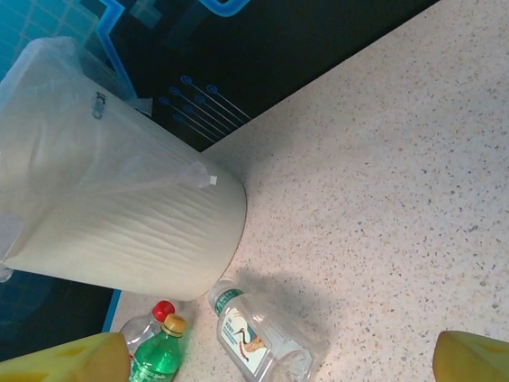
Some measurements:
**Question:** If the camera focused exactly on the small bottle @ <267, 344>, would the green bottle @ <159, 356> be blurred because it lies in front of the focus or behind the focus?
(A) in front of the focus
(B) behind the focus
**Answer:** B

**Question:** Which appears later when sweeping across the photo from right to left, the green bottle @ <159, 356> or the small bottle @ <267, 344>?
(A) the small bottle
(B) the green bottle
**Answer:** B

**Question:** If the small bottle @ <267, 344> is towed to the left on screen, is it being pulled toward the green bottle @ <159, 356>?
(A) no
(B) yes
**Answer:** B

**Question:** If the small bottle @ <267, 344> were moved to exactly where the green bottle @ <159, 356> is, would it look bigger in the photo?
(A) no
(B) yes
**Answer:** A

